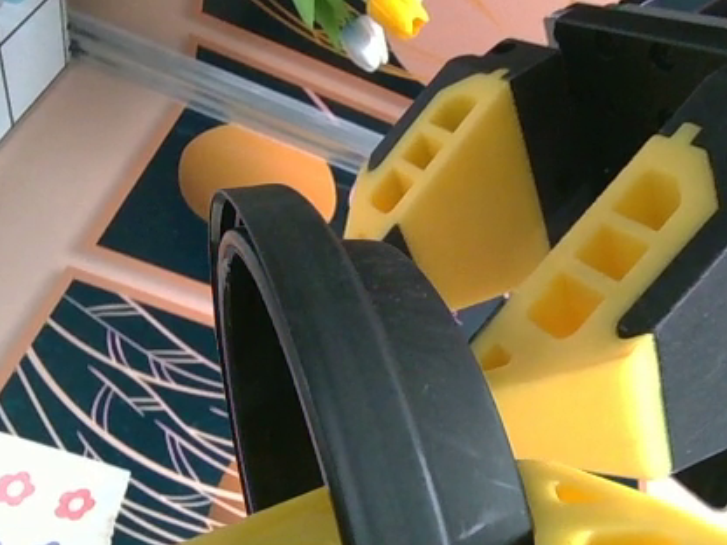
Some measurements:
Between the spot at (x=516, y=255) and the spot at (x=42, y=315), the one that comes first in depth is the spot at (x=516, y=255).
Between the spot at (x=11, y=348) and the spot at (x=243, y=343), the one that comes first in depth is the spot at (x=243, y=343).
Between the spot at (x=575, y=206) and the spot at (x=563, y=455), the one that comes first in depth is the spot at (x=563, y=455).
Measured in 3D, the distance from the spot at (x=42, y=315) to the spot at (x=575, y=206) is 58.7cm.
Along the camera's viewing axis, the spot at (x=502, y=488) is 6.9cm out.
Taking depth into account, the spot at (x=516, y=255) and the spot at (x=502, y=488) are 10.7cm apart.
